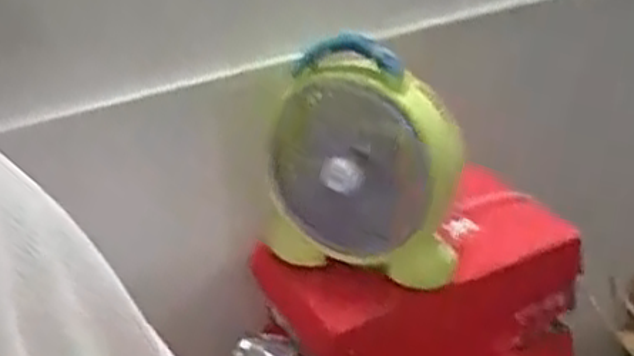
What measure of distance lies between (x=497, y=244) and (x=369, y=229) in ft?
0.694

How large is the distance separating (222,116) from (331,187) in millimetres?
142

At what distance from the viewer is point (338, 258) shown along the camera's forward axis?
1.101 m

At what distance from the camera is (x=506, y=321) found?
1.019 meters

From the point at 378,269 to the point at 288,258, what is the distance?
108mm

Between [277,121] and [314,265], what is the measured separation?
0.172 metres

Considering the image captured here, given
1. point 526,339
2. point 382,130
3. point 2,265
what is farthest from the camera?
point 526,339

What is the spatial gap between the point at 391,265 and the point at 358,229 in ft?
0.179

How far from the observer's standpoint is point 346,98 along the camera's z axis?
102.6cm

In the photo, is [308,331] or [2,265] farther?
[308,331]

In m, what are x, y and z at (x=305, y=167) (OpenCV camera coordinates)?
(-0.013, -0.012, 1.077)

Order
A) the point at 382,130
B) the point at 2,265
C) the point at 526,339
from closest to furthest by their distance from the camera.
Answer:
1. the point at 2,265
2. the point at 382,130
3. the point at 526,339

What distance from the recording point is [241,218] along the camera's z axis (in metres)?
1.106

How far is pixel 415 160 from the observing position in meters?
1.068

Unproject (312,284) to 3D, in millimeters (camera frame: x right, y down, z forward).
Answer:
(-5, 122, 1116)

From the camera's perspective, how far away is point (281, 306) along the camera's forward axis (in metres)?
1.132

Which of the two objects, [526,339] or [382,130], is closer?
[382,130]

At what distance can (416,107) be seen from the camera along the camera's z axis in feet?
3.394

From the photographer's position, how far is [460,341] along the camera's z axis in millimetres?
1054

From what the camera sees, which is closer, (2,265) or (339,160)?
(2,265)

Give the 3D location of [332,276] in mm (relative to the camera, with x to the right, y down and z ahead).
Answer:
(18, 113, 1110)

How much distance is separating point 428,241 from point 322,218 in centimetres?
12.3

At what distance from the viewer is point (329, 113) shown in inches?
41.01
